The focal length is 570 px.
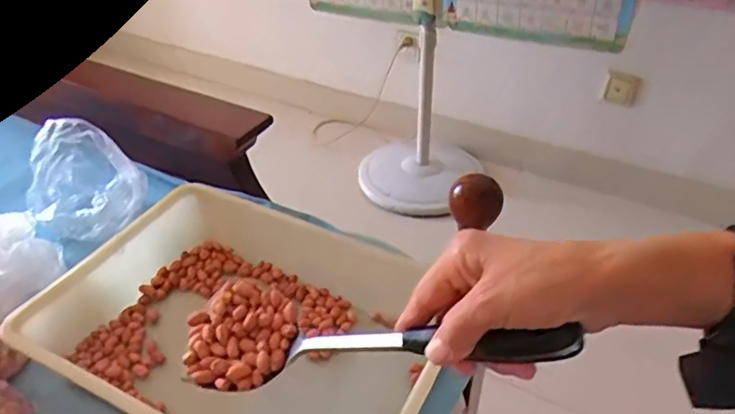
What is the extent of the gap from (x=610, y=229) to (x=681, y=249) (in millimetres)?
1533

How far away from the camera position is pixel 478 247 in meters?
0.337

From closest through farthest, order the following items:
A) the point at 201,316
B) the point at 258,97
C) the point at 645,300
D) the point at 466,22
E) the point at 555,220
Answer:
the point at 645,300 < the point at 201,316 < the point at 466,22 < the point at 555,220 < the point at 258,97

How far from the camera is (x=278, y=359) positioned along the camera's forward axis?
1.476ft

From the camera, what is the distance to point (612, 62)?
1517mm

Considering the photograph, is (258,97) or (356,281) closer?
(356,281)

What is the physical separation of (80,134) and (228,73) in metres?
1.376

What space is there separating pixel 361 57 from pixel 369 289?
132.3 cm

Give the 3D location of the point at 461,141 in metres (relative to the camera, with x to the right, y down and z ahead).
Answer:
(0.306, -0.214, 1.871)

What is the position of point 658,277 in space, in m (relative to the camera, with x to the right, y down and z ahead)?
(0.149, 0.036, 0.293)

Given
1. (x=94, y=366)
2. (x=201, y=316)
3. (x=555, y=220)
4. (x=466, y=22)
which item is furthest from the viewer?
(x=555, y=220)

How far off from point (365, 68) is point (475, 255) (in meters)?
1.580

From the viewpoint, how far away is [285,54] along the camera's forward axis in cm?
199.7

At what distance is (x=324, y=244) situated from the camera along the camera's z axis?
64.8cm

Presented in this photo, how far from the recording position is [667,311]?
308 mm

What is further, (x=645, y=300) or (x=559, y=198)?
(x=559, y=198)

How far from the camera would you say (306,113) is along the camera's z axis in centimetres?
201.0

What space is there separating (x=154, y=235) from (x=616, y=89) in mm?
1338

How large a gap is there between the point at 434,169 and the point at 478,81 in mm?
329

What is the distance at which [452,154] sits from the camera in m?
1.720

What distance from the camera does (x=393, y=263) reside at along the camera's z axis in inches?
24.13

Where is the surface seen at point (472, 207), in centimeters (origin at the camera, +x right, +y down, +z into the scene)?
(11.4, 0.1, 62.2)
